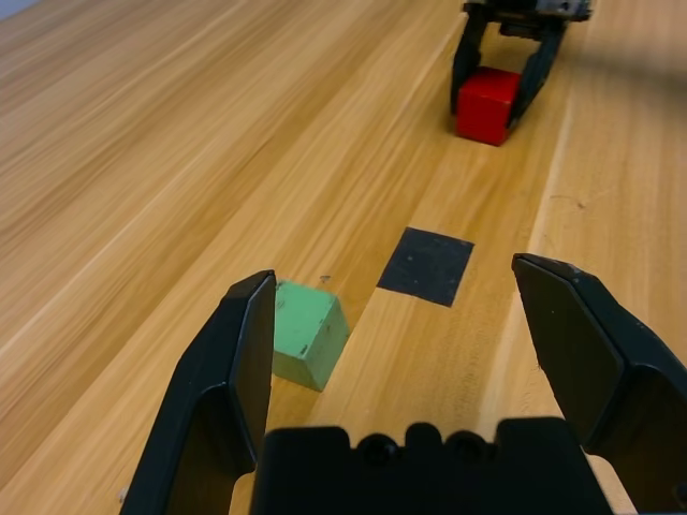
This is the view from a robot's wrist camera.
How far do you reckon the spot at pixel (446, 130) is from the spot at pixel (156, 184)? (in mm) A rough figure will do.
~253 mm
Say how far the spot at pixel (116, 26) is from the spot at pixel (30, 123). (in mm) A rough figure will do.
~215 mm
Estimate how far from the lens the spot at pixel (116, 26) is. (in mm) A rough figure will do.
~569 mm
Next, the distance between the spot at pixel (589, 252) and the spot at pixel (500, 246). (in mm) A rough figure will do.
~54 mm
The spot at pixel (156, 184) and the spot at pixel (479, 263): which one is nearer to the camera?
the spot at pixel (479, 263)
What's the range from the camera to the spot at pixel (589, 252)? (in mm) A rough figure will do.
~268 mm
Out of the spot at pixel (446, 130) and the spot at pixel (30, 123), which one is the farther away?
the spot at pixel (30, 123)
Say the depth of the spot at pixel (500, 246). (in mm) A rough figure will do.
~279 mm
